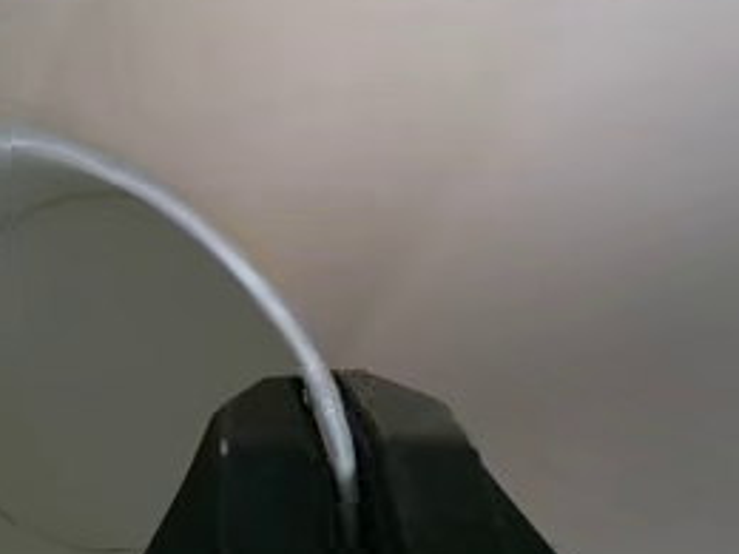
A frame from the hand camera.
the spot at (365,277) depth (from camera): 16.5 centimetres
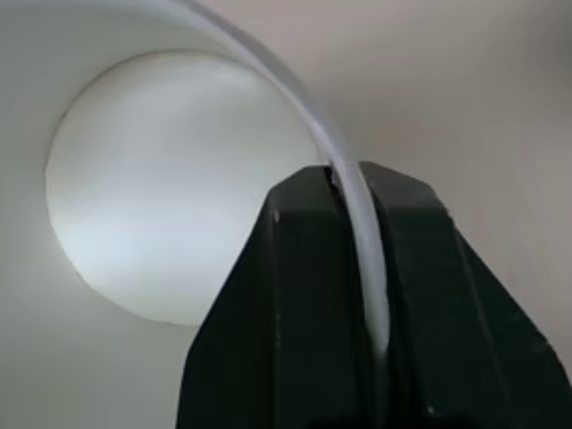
the spot at (61,244) depth (from camera): 15.4 centimetres
